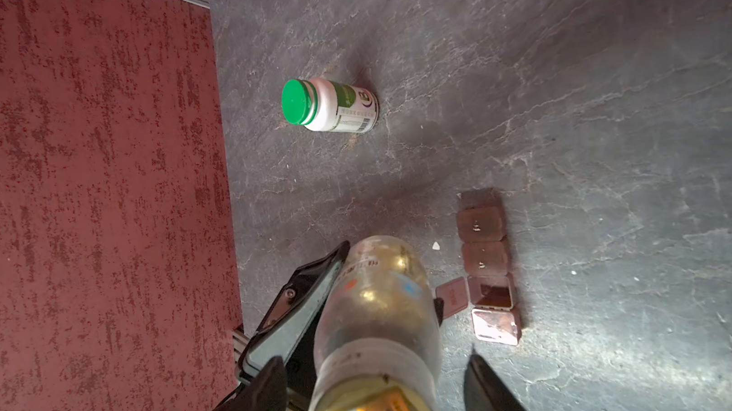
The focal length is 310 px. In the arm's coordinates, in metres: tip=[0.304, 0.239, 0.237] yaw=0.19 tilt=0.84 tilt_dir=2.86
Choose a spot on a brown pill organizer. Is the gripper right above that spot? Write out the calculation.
Brown pill organizer: at (488, 267)
Spot straight below the gripper: (367, 376)
Error right in the picture ≈ -0.049 m (measured in the arm's xy plane; from this camera angle, the point appears right of the landing spot)
Error up in the picture ≈ -0.026 m (measured in the arm's xy plane; from this camera angle, the point appears above the landing spot)
Picture right, in the arm's axes = (cos(yaw), sin(yaw)) = (cos(0.19), sin(0.19)) = (0.982, 0.189)
Picture up, in the arm's axes = (-sin(yaw), cos(yaw)) = (-0.189, 0.982)
Move = error right × picture right + error up × picture up = -0.049 × (0.982, 0.189) + (-0.026) × (-0.189, 0.982) = (-0.043, -0.035) m
Target = tip + move = (0.304, 0.239) + (-0.043, -0.035) = (0.261, 0.204) m
Distance to move = √((-0.043)² + (-0.035)²) = 0.055 m
Lined up (within 0.02 m)? 0.055 ≥ 0.02, so no
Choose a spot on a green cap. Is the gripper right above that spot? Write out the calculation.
Green cap: at (297, 102)
Spot straight below the gripper: (367, 376)
Error right in the picture ≈ -0.201 m
Error up in the picture ≈ 0.114 m
Picture right, in the arm's axes = (cos(yaw), sin(yaw)) = (cos(0.19), sin(0.19)) = (0.982, 0.189)
Picture up, in the arm's axes = (-sin(yaw), cos(yaw)) = (-0.189, 0.982)
Move = error right × picture right + error up × picture up = -0.201 × (0.982, 0.189) + 0.114 × (-0.189, 0.982) = (-0.219, 0.074) m
Target = tip + move = (0.304, 0.239) + (-0.219, 0.074) = (0.085, 0.313) m
Distance to move = √((-0.219)² + 0.074²) = 0.231 m
Lined up (within 0.02 m)? 0.231 ≥ 0.02, so no
